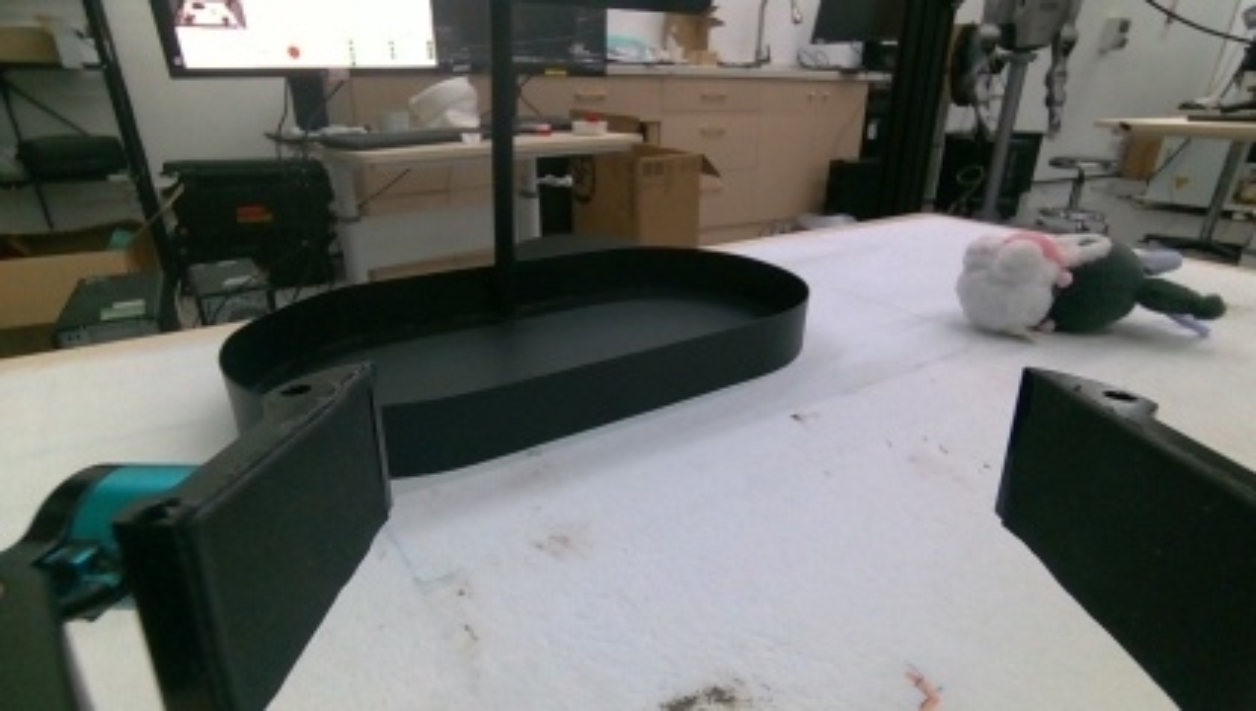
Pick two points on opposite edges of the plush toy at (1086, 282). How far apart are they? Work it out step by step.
True size ≈ 11.7 cm
Opposite edges: (958, 282), (1171, 282)
Apparent size = 1171 − 958 = 213 px
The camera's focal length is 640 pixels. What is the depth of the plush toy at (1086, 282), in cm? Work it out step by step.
Depth = focal length × true size ÷ apparent size = 640 × 11.7 ÷ 213 = 35.2 cm
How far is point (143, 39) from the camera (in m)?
2.269
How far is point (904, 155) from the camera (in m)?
2.411
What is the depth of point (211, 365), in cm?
32.6
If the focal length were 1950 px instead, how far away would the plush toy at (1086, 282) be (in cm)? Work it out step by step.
Depth = focal length × true size ÷ apparent size = 1950 × 11.7 ÷ 213 = 107.1 cm
